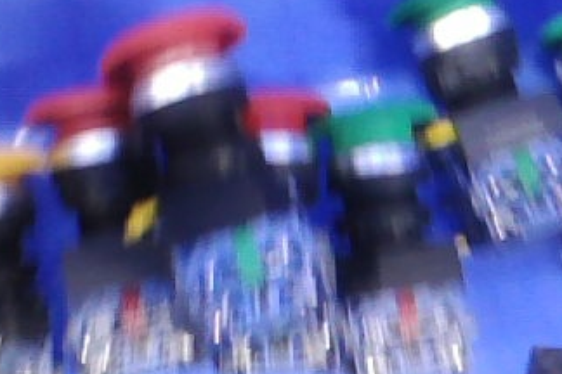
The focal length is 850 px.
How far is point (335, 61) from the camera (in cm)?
26.7
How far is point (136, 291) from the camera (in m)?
0.222
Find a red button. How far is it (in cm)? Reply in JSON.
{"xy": [200, 32], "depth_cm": 20.5}
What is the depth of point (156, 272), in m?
0.223
